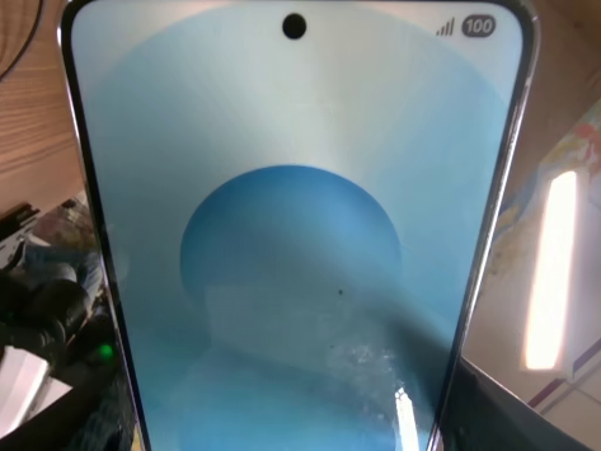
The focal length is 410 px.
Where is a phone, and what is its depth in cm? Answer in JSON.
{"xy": [296, 126], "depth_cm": 6.3}
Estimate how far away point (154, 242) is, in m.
0.072
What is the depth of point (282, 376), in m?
0.081
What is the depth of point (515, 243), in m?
2.803
